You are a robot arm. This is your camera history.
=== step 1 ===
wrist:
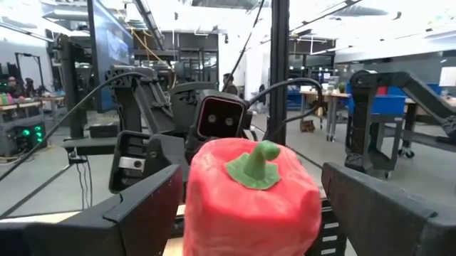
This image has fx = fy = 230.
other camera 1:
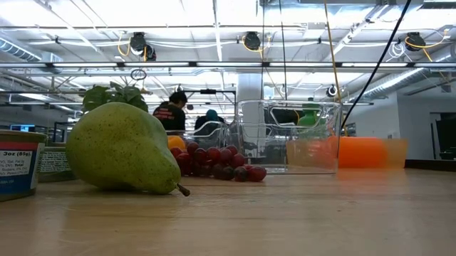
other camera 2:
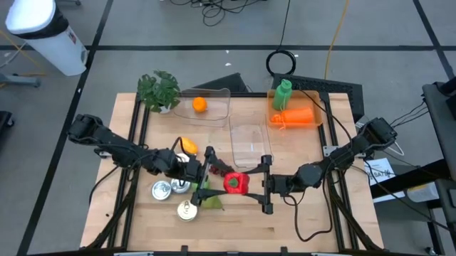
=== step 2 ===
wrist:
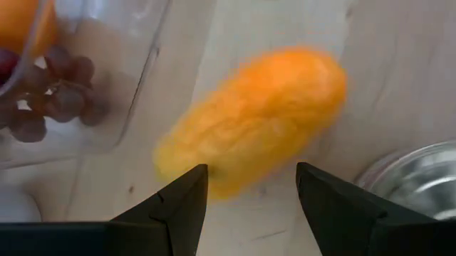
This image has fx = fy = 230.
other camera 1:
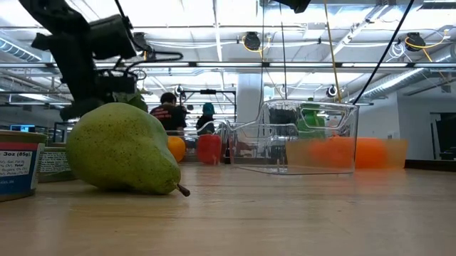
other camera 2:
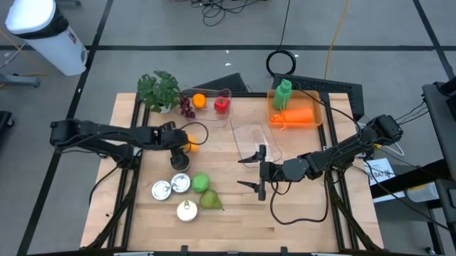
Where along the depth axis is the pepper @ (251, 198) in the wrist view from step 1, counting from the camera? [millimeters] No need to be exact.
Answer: 94 mm.
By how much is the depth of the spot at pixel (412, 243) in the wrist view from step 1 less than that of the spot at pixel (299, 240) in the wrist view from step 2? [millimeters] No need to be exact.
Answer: 81 mm.
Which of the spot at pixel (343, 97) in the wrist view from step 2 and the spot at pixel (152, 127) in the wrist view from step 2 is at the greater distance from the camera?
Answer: The spot at pixel (152, 127) in the wrist view from step 2.
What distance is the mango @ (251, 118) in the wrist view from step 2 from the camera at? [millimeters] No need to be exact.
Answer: 113 mm.
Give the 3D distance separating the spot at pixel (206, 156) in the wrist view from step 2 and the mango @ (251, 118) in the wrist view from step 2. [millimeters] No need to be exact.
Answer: 30 mm.
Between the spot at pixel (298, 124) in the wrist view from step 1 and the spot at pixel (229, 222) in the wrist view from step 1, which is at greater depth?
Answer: The spot at pixel (298, 124) in the wrist view from step 1.
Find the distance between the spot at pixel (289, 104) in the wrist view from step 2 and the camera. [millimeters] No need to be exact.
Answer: 110 mm.
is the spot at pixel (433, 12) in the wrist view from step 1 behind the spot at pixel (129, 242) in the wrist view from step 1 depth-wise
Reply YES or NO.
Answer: YES.
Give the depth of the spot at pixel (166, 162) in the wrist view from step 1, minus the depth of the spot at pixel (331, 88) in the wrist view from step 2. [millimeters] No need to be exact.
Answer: 79 mm.
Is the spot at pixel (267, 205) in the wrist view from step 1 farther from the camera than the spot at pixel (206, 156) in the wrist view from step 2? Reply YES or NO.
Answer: NO.
